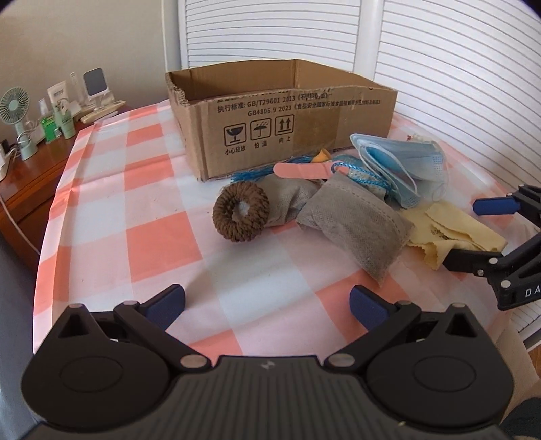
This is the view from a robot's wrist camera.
the spot at (x=98, y=72) depth:
18.7 inches
distance from camera to the spot at (x=268, y=196):
7.3 inches
shallower of the spot at (x=304, y=182) and the spot at (x=308, y=324):
The spot at (x=308, y=324)
camera depth of the spot at (x=445, y=243):
6.4 inches
farther target (the spot at (x=402, y=326), the spot at (x=203, y=212)):
The spot at (x=203, y=212)
